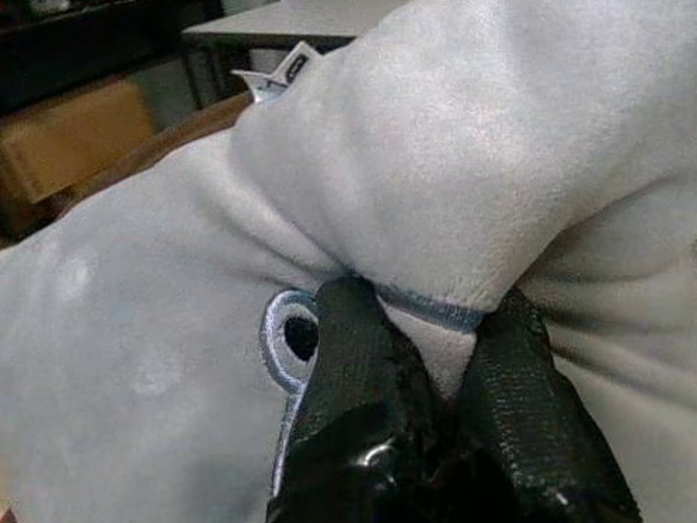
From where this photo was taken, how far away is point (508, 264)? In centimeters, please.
7.0 centimeters

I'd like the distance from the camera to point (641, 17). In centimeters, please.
7.4 centimeters

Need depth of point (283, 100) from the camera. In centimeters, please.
11.2 centimeters

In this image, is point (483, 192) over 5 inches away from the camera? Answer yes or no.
no

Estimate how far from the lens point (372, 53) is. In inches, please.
3.6 inches

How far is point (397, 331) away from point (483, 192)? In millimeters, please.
20 millimeters

